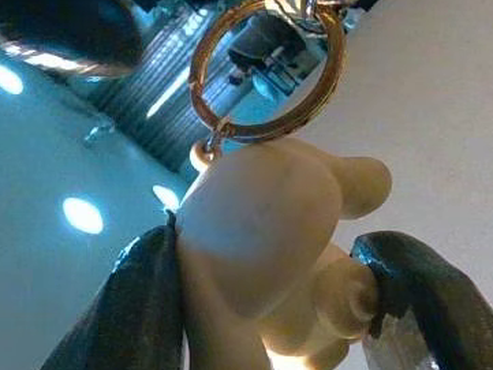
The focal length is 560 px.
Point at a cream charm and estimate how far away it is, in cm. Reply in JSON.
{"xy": [264, 265], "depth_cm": 8.5}
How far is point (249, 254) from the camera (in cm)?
8.6
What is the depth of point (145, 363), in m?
0.068
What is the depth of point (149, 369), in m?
0.068
